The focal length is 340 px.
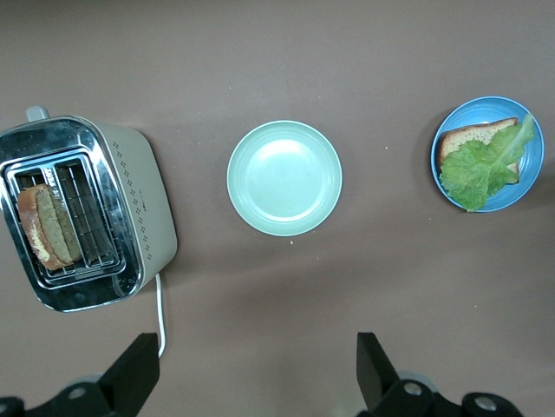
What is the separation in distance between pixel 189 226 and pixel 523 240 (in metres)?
0.625

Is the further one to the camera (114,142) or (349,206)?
(349,206)

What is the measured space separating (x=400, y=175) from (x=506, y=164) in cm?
16.9

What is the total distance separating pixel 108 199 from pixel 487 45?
654 millimetres

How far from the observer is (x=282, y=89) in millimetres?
579

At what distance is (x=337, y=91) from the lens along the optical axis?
1.909 feet

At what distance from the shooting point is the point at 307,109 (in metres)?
0.585

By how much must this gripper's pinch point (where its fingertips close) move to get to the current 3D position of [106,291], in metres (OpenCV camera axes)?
(-0.220, 0.043, 0.278)

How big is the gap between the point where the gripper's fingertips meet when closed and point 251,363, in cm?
54.8

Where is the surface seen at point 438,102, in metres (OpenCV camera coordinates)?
(0.279, -0.192, 0.588)

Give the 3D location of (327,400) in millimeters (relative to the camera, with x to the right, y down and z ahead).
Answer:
(95, 379, 672)

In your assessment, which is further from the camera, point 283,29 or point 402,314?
point 402,314

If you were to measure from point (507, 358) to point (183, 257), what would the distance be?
0.667 meters

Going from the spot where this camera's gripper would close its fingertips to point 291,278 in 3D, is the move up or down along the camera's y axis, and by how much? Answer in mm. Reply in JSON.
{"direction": "down", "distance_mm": 62}

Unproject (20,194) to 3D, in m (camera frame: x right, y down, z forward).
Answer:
(-0.300, -0.021, 0.384)

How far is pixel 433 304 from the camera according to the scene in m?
0.644

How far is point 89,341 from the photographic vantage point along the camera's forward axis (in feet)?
2.116

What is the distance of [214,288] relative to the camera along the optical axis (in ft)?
2.076

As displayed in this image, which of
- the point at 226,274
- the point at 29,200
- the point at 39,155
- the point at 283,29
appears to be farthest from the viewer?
the point at 226,274

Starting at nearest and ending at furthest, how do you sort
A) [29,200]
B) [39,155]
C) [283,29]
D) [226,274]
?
[29,200] < [39,155] < [283,29] < [226,274]

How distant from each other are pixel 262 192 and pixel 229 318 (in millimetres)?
251

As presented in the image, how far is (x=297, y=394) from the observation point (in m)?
0.669

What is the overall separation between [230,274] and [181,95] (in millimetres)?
332

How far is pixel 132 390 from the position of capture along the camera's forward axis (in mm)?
123

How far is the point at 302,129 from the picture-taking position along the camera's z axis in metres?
0.569

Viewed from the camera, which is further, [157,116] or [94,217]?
[157,116]

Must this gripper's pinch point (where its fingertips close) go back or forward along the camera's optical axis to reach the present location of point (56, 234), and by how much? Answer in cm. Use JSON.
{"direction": "forward", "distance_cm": 24.4}
